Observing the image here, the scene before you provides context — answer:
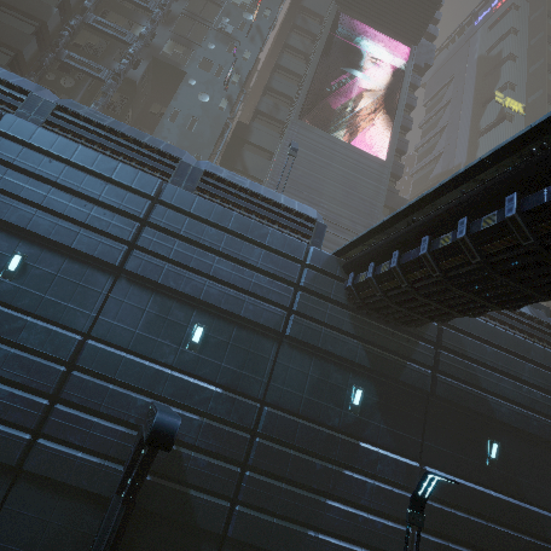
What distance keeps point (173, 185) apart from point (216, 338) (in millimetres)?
5745

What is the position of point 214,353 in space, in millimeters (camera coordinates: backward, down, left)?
(-13070, 2513, 2080)

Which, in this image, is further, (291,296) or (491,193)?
(291,296)

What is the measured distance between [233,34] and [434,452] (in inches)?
1335

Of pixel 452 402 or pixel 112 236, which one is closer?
pixel 112 236

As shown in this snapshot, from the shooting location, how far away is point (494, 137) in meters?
52.8

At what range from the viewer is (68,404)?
11.3 meters

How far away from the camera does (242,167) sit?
30.9 m

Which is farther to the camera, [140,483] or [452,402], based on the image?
[452,402]

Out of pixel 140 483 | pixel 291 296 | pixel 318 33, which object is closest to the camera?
pixel 140 483

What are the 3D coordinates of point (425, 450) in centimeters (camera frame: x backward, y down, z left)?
(-1478, 602, -520)

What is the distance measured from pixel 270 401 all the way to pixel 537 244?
891cm

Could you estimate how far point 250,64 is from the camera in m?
31.9

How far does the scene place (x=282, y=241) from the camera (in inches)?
576

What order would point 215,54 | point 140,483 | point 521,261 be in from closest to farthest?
point 521,261
point 140,483
point 215,54

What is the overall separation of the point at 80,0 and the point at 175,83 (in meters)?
8.98

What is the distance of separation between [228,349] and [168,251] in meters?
3.91

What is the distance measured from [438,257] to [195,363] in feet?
26.2

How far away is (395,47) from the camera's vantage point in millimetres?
54602

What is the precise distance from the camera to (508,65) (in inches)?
2194

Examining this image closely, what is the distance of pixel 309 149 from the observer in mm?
29885

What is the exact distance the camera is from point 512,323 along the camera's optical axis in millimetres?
17853

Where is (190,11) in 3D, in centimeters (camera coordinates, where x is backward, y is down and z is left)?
(-3111, -2317, 750)
